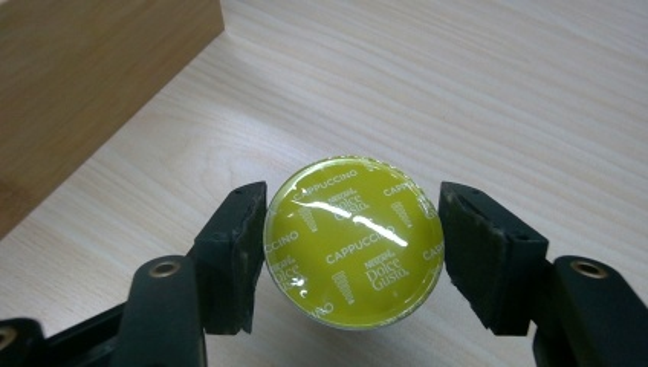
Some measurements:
> For this image, determine the depth of the spot at pixel (46, 243).
14.3 centimeters
> Point to a green cappuccino capsule.
(352, 239)
> The spot at pixel (123, 150) is how far from the camera?
16.7 centimeters
